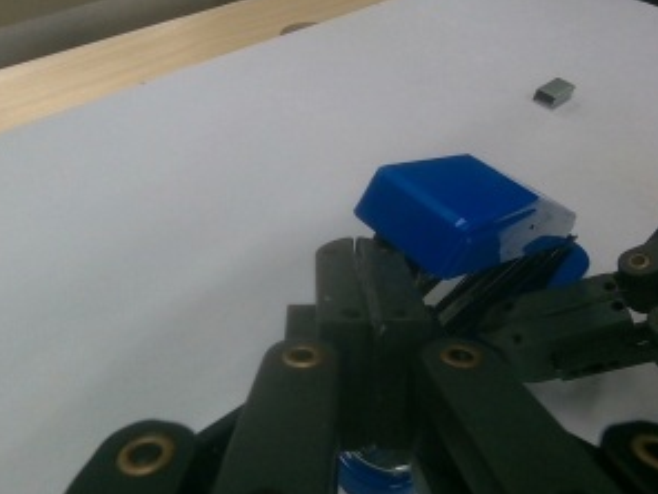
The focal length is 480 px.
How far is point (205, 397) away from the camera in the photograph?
0.151 m

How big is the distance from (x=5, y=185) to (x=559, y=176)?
0.853 ft

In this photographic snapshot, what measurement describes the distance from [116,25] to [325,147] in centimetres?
140.5

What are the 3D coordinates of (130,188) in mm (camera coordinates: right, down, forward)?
(-88, -26, 210)

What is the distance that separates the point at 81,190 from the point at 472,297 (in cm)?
16.7

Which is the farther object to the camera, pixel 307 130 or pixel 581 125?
pixel 581 125

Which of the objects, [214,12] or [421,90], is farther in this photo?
[214,12]

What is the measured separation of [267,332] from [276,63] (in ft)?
0.625

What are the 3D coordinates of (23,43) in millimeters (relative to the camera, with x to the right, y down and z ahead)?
(-787, -524, 1199)

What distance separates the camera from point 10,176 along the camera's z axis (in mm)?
206

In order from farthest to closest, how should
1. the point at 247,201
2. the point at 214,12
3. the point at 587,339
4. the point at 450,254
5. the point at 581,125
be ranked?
the point at 214,12 > the point at 581,125 > the point at 247,201 > the point at 587,339 > the point at 450,254

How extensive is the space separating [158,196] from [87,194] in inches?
1.19

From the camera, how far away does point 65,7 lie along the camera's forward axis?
123.4 centimetres

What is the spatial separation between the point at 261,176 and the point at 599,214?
0.159 m

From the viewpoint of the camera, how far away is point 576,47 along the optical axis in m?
0.349

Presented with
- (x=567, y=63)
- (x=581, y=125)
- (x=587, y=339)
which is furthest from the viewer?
(x=567, y=63)

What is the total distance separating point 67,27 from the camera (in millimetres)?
1263

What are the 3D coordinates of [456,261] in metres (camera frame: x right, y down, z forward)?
(0.029, 0.003, 0.111)

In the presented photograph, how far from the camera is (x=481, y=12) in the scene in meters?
0.376

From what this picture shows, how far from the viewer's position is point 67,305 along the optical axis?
0.549 ft

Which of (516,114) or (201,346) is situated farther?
(516,114)

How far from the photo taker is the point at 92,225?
193 millimetres

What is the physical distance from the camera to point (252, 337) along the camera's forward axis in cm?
16.8
